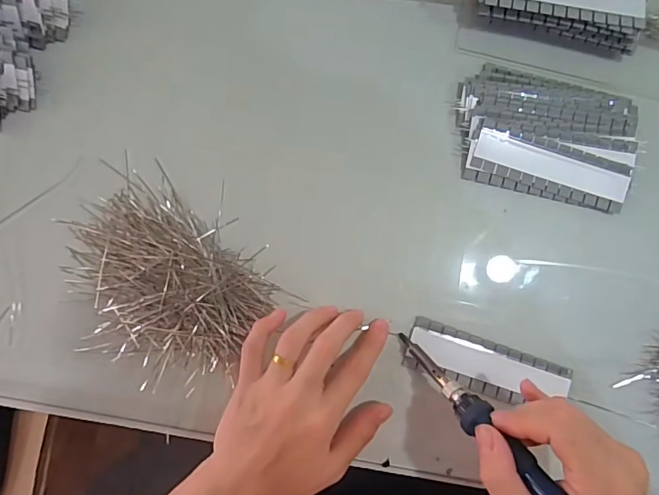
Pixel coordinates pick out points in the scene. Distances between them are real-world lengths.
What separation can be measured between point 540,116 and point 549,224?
0.287 ft

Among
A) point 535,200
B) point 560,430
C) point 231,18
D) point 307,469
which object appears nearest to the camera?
point 560,430

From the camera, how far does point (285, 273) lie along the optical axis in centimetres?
36.2

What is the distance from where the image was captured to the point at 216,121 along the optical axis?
38.9 centimetres

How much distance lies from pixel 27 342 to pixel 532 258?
1.265ft

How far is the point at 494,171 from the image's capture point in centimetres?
36.2

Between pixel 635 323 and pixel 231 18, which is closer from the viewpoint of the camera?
pixel 635 323

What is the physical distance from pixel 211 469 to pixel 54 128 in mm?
279

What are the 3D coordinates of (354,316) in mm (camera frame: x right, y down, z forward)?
(20, 50, 345)

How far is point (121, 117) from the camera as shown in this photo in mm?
383

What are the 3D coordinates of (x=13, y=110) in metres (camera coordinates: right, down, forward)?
(-0.237, -0.105, 0.381)

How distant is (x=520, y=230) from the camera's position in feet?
1.20

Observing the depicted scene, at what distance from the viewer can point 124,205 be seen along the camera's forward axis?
37.1 cm

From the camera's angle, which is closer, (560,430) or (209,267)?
(560,430)

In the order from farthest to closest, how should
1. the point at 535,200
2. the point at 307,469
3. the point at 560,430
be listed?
the point at 535,200 → the point at 307,469 → the point at 560,430

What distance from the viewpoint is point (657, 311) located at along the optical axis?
1.163ft

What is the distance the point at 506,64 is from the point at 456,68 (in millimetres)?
42

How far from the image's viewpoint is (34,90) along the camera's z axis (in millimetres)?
380

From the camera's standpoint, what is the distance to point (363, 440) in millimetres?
336

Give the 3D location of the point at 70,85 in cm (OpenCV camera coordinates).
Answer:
(-20.0, -12.8, 38.8)

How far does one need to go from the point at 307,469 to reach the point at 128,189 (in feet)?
0.80

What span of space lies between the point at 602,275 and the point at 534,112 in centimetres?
14.0
